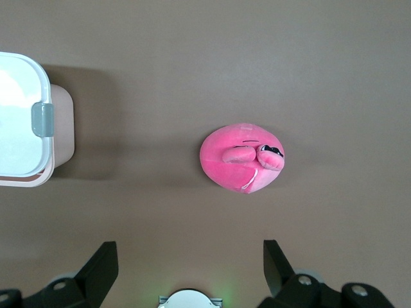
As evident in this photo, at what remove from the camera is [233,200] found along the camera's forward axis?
66.4 cm

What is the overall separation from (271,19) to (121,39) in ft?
1.169

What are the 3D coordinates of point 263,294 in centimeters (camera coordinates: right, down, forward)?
(16.6, 41.0, 72.2)

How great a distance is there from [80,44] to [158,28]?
0.192 metres

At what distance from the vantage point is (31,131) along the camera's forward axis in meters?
0.474

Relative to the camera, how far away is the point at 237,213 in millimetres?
671

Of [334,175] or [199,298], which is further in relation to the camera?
[199,298]

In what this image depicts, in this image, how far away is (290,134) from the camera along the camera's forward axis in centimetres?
62.4

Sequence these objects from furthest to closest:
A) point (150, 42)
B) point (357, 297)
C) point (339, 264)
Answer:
point (339, 264), point (150, 42), point (357, 297)

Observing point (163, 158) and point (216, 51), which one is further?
point (163, 158)

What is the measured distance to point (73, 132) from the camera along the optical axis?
616 mm

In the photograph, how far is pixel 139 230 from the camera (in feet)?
2.254

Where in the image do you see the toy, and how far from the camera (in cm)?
(243, 158), 44.4 cm

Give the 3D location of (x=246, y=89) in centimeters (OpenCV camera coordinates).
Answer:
(9.5, -15.9, 60.4)

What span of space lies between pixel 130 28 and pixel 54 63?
205 mm

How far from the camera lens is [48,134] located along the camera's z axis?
1.574ft

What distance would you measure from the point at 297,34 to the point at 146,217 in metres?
0.596

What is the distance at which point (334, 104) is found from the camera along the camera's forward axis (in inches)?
23.89
